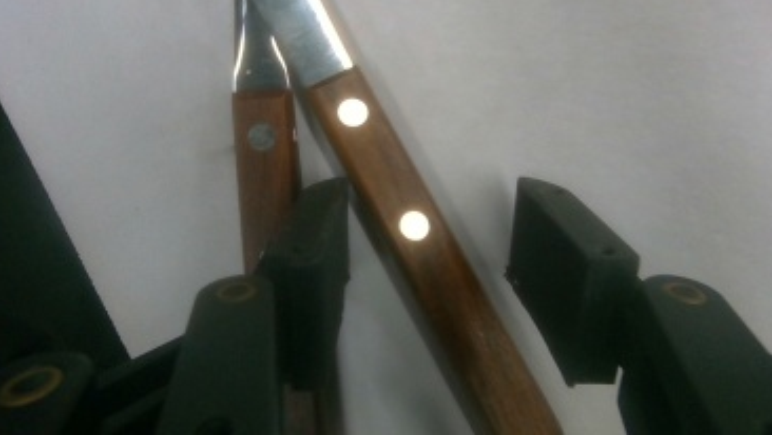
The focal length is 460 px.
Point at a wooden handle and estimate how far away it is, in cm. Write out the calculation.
Pixel: (507, 402)
Endpoints: (405, 276), (459, 247)
Size in the image = √((459 - 405)² + (276 - 247)²) = 61 px
True size ≈ 1.4 cm
Distance from the camera = focal length · true size / size in the image = 460 · 1.4 / 61 = 10.6 cm
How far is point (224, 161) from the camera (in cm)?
11.0
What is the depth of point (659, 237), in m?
0.116
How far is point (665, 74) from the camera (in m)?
0.115
